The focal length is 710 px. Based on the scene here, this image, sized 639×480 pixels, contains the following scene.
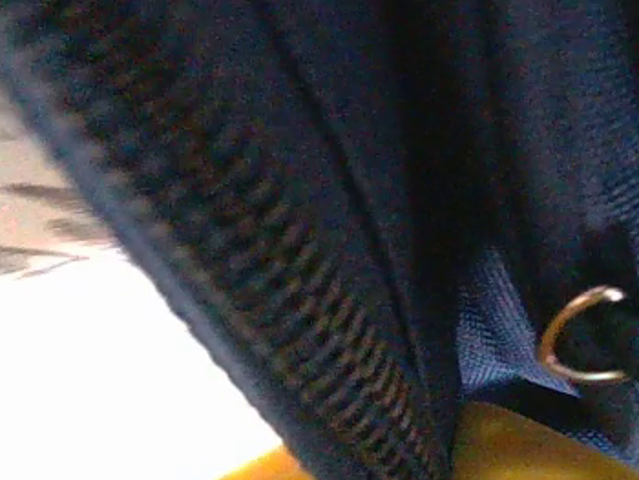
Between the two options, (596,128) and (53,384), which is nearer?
(596,128)

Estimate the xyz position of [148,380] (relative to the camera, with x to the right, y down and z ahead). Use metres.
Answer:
(-0.027, 0.022, 0.119)

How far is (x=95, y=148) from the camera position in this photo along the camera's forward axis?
4.1 cm

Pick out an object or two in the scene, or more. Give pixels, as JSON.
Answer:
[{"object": "small metal ring", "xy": [585, 336]}]

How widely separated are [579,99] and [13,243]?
0.074 meters

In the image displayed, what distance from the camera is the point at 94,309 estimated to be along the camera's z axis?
109 millimetres

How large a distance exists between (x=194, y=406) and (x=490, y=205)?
70mm

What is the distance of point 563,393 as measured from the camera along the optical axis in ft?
0.301

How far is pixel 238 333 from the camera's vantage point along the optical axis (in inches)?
1.91

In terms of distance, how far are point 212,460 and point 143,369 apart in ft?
0.087

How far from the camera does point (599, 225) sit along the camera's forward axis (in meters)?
0.075

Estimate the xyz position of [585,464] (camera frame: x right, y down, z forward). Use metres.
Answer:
(0.027, 0.023, 0.071)

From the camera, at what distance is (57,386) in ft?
0.367

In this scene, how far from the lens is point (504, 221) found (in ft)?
0.256

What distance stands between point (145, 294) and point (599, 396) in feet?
0.218

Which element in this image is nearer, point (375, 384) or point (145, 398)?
point (375, 384)

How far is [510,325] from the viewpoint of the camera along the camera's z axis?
0.088 m

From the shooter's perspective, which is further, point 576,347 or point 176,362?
point 176,362
